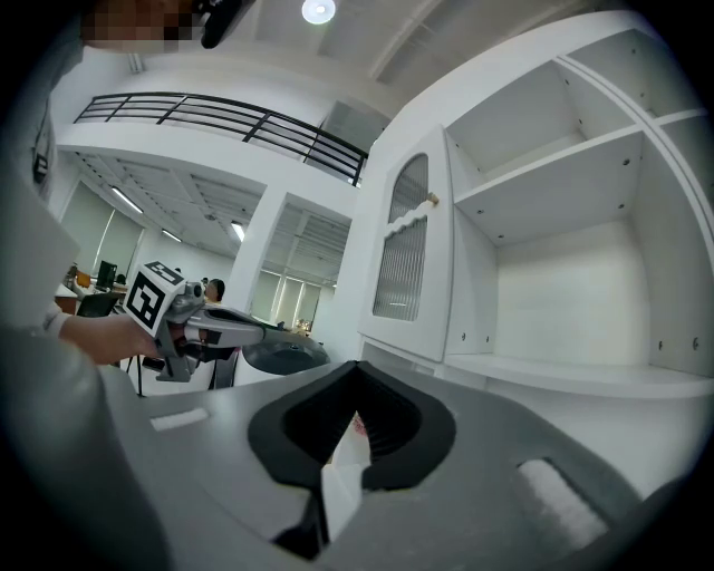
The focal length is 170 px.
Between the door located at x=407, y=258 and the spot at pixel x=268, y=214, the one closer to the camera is the door located at x=407, y=258.
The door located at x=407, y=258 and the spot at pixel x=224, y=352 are 0.41 m apart.
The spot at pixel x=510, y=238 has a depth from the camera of 0.34 m.
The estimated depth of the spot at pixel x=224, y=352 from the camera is 0.21 m.
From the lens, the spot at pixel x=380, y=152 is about 1.57 m away.
